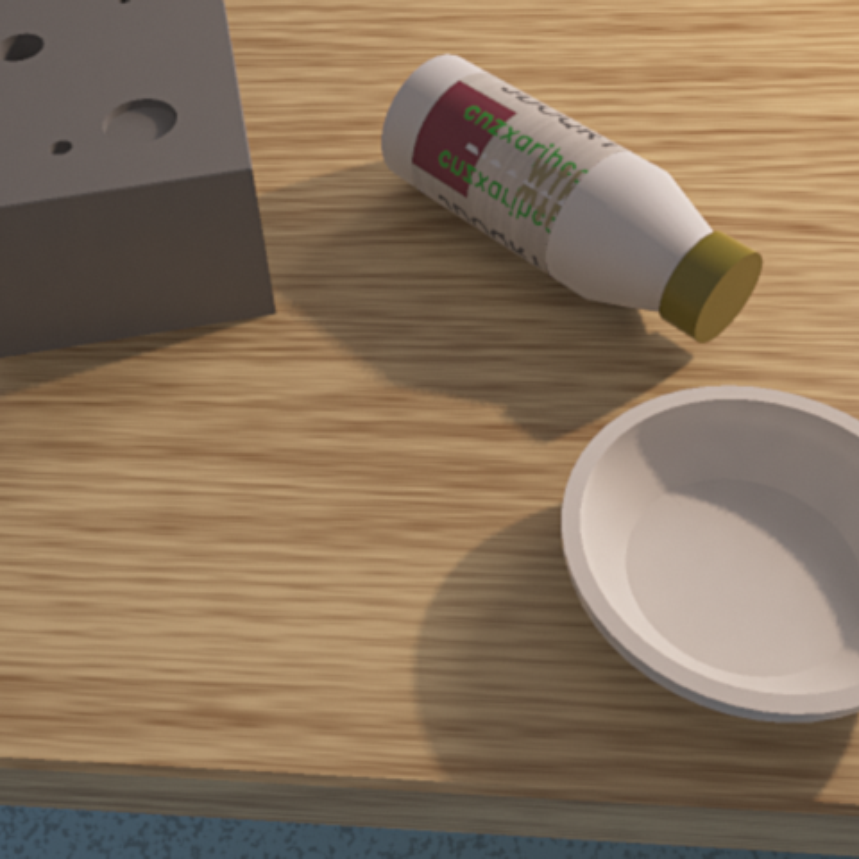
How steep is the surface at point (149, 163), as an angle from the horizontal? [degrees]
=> 0°
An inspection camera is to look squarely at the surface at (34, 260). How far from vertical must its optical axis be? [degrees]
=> 90°
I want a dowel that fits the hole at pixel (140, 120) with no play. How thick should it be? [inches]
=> 0.9 in
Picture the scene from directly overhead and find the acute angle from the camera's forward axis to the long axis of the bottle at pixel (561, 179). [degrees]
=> 43°
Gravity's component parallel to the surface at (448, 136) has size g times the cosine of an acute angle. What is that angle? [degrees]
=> 41°
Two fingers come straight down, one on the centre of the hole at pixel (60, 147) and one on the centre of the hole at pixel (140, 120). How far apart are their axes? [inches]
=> 1.0 in
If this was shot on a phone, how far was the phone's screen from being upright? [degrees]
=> 51°
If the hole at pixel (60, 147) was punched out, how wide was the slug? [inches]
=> 0.3 in
